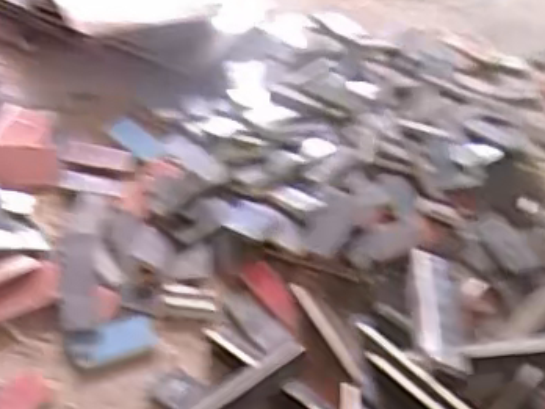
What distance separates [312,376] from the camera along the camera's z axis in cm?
162.3

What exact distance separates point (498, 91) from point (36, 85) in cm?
132.2

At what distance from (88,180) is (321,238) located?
0.575 m

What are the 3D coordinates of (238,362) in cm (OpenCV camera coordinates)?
(-6.5, 30.1, 166.6)

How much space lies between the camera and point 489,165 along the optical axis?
88.66 inches

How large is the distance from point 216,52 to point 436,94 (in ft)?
2.045

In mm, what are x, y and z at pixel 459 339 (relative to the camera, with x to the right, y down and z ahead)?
(354, 257, 1698)

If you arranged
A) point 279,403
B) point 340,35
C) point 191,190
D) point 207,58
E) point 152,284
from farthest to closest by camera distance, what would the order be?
point 340,35, point 207,58, point 191,190, point 152,284, point 279,403

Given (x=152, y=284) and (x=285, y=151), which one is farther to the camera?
(x=285, y=151)

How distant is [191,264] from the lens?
1936 mm

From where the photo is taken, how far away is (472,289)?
191.0cm

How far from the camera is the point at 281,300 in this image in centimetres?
183.7

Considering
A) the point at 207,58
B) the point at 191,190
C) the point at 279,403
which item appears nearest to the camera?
the point at 279,403

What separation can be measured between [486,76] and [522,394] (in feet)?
4.322

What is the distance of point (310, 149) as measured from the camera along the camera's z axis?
7.123 ft

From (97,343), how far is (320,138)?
0.821 m

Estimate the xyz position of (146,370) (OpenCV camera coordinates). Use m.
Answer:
(-0.240, 0.315, 1.650)

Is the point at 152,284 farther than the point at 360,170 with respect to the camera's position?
No

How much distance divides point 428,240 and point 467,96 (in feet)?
2.174

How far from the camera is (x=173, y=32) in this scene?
2543 millimetres

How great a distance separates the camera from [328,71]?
2482mm

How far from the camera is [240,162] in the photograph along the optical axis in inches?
82.71

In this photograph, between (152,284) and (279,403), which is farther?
(152,284)
